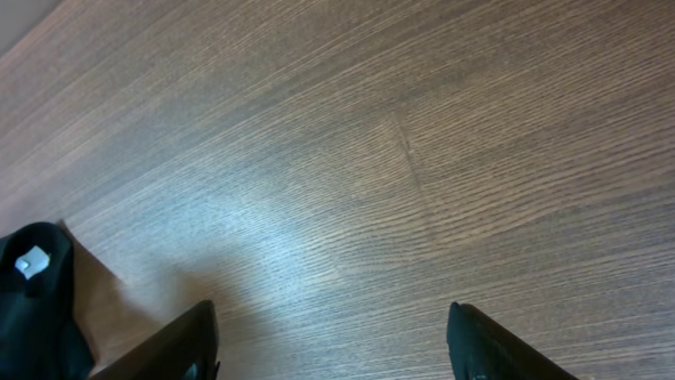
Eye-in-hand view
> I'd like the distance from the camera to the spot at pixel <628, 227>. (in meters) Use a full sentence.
The range from the camera to the spot at pixel <628, 227> is 0.206 m.
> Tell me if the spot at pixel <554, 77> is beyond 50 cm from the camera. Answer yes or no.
no
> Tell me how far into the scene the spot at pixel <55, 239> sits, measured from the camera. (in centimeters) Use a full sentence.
The spot at pixel <55, 239> lies at roughly 38.8 cm from the camera.
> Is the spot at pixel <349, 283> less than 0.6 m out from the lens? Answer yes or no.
yes
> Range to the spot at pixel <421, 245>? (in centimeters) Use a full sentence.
The estimated depth of the spot at pixel <421, 245> from the camera is 25.0 cm.
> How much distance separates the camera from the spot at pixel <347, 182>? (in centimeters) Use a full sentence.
The depth of the spot at pixel <347, 182> is 27.2 cm.
